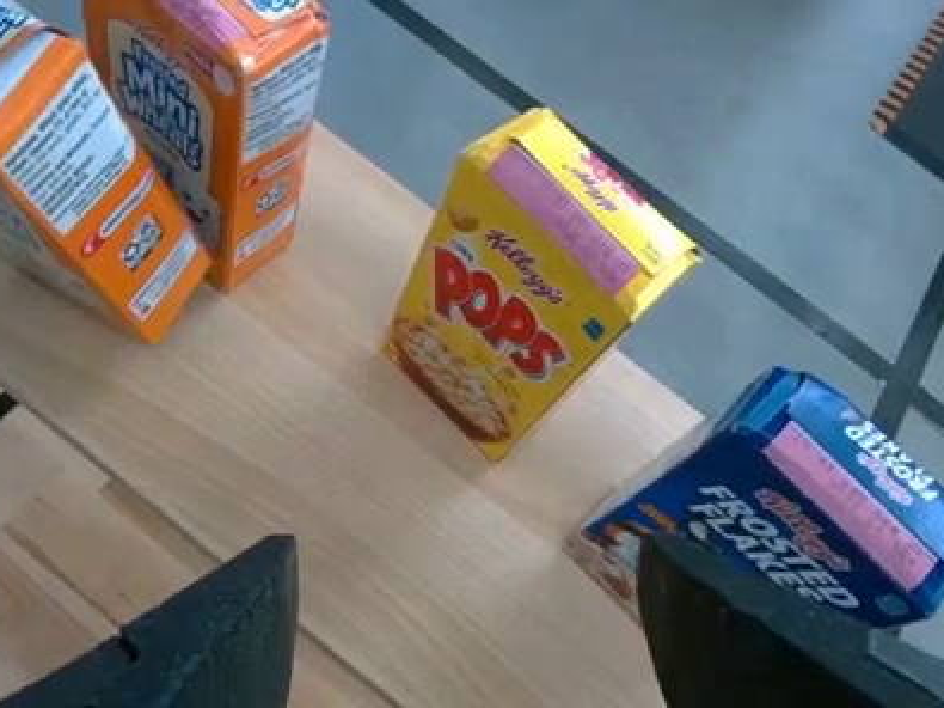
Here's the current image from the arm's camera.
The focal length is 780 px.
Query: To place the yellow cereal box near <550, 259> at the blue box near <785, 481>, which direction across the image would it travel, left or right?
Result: Right
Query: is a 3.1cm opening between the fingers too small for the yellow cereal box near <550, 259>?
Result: Yes
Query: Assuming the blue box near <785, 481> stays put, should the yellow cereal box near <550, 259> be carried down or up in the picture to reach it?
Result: Down
